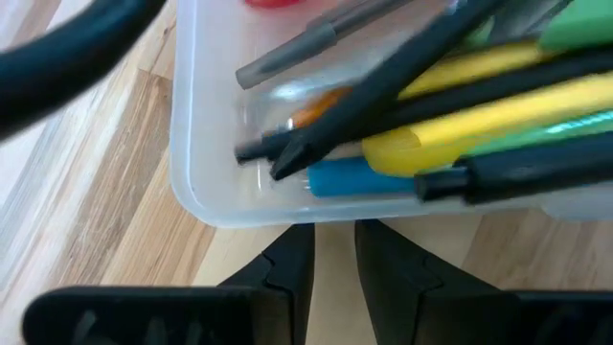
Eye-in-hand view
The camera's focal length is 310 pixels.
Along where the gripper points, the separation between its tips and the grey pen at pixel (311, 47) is 28 mm.
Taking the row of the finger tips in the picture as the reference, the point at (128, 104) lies above it.
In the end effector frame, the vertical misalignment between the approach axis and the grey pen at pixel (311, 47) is 61 mm up.
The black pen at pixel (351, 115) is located 55 mm from the end effector's fingertips.
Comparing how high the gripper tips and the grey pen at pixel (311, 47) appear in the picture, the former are lower.
